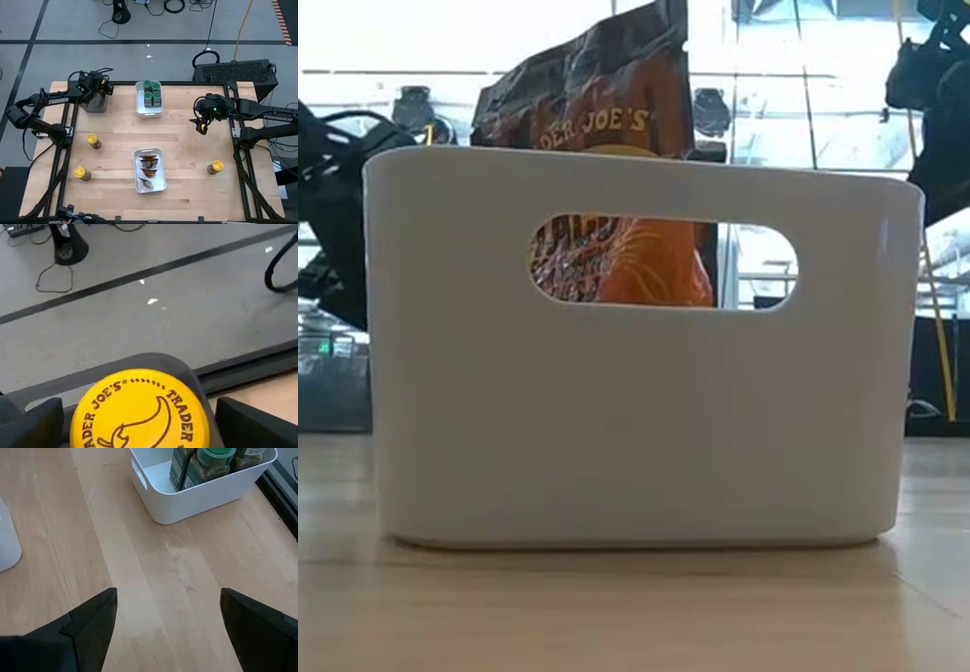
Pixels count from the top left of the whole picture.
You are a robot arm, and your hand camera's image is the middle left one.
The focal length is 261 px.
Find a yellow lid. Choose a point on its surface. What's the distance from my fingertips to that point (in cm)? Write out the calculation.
Where the fingertips would meet: pixel (137, 412), depth ≈ 11.0 cm
Yellow lid: pixel (139, 433), depth ≈ 8.3 cm
Ahead = object depth - fingertip depth = 8.3 - 11.0 = -2.7 cm
Right of the fingertips ≈ -0.2 cm
Down from the fingertips ≈ 0.2 cm
Straight-line distance = sqrt(ahead^2 + right^2 + down^2) = sqrt((-2.7)^2 + (-0.2)^2 + 0.2^2) = 2.7 cm
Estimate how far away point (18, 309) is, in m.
1.608
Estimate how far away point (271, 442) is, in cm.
7.4
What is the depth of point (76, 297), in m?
1.560
